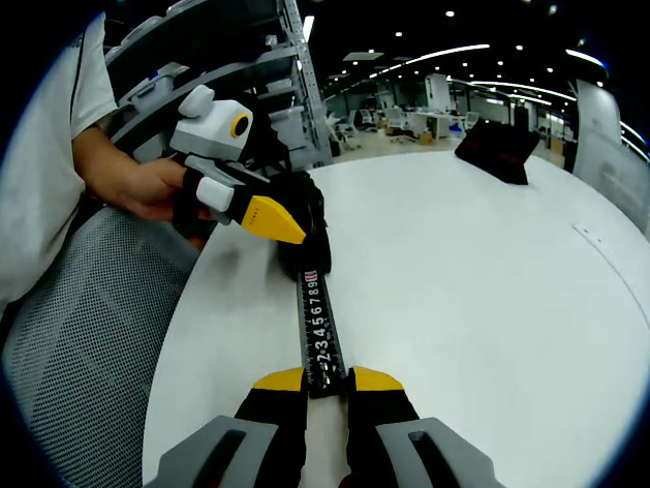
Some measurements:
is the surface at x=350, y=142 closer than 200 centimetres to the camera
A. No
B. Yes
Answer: A
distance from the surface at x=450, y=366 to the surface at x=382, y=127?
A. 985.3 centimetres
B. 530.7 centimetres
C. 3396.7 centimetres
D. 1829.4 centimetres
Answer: B
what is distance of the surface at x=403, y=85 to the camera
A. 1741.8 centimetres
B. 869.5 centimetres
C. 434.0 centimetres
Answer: C
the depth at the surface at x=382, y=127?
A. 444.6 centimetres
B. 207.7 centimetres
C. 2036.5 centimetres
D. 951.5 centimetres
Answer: A
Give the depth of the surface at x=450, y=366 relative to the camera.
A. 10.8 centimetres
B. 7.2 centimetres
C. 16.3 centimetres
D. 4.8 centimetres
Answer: A
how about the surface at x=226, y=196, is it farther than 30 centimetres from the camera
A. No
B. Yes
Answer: A
